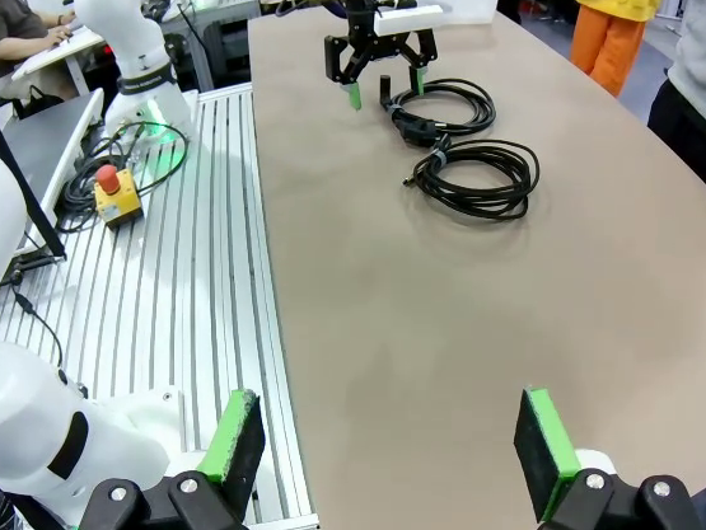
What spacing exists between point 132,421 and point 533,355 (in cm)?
45.3

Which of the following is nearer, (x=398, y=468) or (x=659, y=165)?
(x=398, y=468)

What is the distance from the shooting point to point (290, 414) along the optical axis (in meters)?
0.503

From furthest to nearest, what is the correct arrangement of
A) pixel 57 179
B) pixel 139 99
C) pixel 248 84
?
pixel 248 84, pixel 139 99, pixel 57 179

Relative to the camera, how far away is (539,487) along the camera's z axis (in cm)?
10.4

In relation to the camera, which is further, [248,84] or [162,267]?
[248,84]

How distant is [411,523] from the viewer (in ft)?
0.939

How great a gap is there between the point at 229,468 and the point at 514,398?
29.7 centimetres

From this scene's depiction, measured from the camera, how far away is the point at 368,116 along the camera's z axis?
2.107 ft

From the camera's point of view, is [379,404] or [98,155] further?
[98,155]

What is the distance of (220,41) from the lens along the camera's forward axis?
2.236 meters

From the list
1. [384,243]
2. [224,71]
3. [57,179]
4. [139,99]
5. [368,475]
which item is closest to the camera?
[368,475]

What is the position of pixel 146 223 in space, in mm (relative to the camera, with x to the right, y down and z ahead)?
(-364, -77, 757)

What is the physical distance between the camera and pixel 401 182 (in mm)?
534

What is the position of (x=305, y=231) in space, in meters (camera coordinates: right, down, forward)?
(-0.050, -0.035, 0.489)

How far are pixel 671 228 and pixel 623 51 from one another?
5.189 feet

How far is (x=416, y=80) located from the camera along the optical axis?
61.4cm

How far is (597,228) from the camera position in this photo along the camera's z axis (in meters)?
0.463

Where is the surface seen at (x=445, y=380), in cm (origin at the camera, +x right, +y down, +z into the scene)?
(7.5, 9.4, 36.1)

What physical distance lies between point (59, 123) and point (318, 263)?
94.9 cm

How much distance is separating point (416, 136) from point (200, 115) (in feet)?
2.114

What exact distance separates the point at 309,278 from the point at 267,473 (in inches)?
8.61

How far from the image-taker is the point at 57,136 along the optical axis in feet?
3.011
